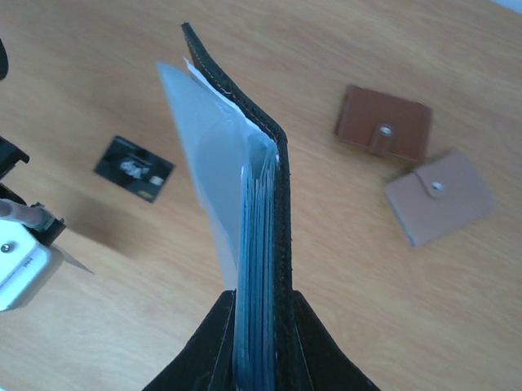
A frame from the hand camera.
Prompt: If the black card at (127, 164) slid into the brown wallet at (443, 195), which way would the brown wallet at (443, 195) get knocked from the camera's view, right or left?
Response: Right.

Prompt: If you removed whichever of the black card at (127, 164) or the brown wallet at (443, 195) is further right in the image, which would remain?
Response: The black card.

